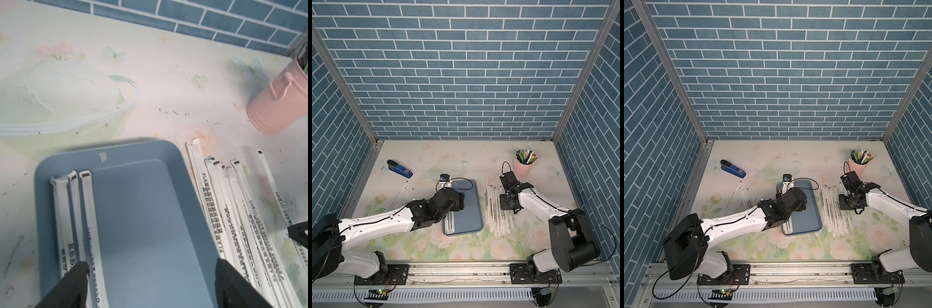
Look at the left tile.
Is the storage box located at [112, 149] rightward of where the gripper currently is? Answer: No.
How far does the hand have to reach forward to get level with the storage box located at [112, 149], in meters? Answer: I'd say 0.150 m.
